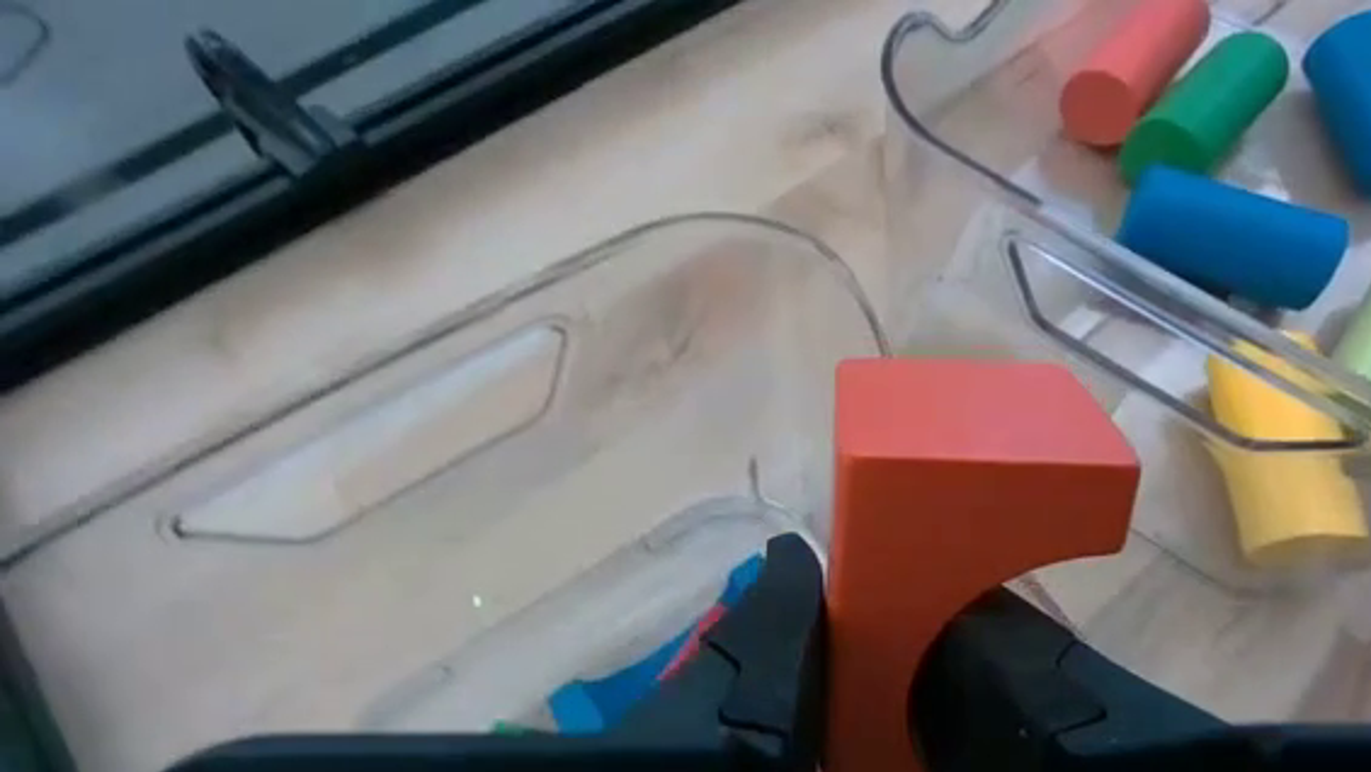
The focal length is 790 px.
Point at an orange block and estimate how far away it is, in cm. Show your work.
Position in the image: (1124, 74)
Endpoints: (1104, 42), (1162, 89)
Size in pixels = sqrt((1162 - 1104)^2 + (89 - 42)^2) = 75 px
Real size: about 2.7 cm
Distance from the camera = focal length * real size / size in pixels = 790 * 2.7 / 75 = 28.4 cm
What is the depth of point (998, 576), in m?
0.082
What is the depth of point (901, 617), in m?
0.083
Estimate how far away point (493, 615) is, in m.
0.225
